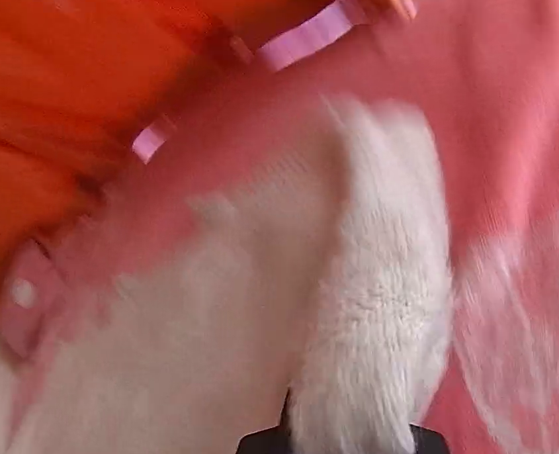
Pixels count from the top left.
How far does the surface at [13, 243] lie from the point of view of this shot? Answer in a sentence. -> From the look of it, the surface at [13, 243] is 26.7 inches from the camera.
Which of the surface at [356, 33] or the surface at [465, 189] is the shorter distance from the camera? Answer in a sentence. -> Depth-wise, of the surface at [356, 33] and the surface at [465, 189], the nearer is the surface at [465, 189].
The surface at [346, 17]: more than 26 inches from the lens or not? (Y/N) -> N.
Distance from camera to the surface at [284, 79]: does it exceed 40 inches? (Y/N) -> N.
